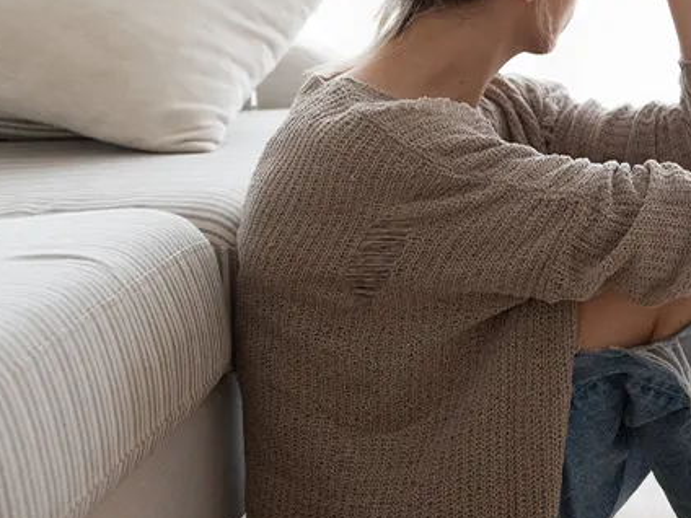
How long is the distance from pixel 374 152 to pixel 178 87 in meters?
0.59

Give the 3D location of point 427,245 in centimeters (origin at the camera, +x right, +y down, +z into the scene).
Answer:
(6, -1, 132)

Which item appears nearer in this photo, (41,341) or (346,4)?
(41,341)

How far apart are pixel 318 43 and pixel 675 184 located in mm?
1092

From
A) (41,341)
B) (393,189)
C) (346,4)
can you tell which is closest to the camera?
(41,341)

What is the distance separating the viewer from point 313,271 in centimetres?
138

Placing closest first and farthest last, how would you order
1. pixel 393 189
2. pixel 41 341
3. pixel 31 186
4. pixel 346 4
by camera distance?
pixel 41 341 → pixel 393 189 → pixel 31 186 → pixel 346 4

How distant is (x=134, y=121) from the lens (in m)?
1.86

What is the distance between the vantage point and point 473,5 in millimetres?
1418

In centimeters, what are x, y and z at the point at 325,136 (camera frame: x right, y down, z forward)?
(-2, -10, 137)

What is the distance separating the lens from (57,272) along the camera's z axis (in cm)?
124

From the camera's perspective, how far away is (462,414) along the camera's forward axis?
53.5 inches

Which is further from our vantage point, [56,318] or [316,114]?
[316,114]

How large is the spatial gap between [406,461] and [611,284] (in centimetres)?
22

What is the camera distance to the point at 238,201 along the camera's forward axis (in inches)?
63.0

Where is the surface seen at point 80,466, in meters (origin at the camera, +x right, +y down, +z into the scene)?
(-0.17, 0.14, 1.15)

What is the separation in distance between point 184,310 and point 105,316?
158mm

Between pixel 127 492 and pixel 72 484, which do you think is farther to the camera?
pixel 127 492

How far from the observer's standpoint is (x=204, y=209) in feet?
5.08

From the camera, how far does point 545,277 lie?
1.30 metres

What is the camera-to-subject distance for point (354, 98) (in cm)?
139

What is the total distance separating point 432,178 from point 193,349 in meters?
0.24

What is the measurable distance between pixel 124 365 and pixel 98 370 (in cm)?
5
